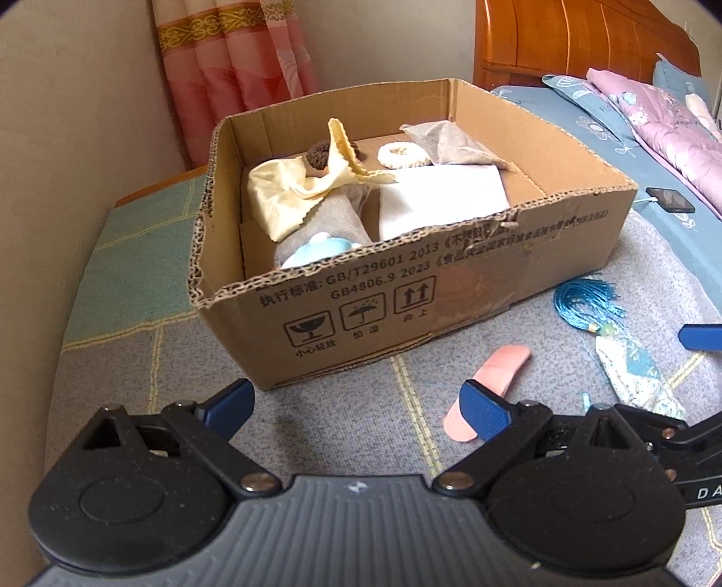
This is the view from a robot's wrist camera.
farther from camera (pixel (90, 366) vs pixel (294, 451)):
Pixel (90, 366)
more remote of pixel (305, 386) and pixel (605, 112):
Pixel (605, 112)
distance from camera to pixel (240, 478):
6.0 cm
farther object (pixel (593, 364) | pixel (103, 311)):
Pixel (103, 311)
